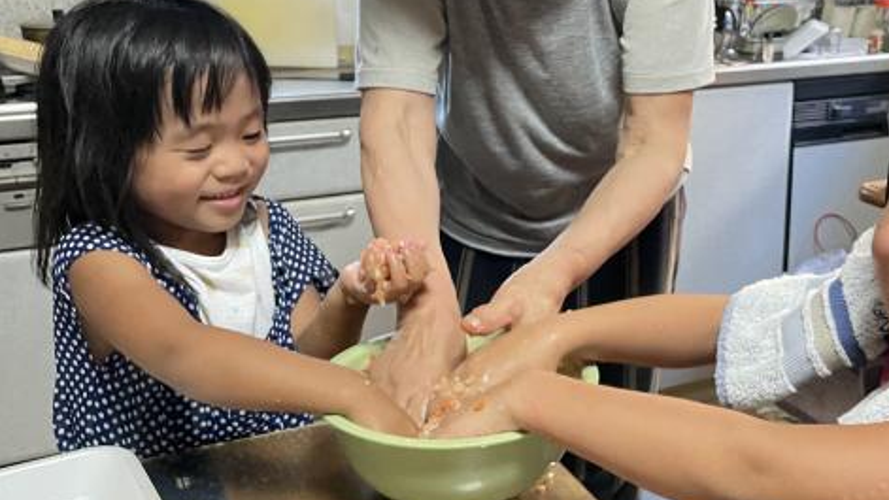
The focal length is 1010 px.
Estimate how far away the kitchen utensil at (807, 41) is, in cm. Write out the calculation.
Opposite edges: (782, 58), (825, 23)
Actual size: about 16.3 cm
Size in pixels = sqrt((825 - 782)^2 + (58 - 23)^2) = 55 px
Depth = focal length * actual size / size in pixels = 1010 * 16.3 / 55 = 299.3 cm
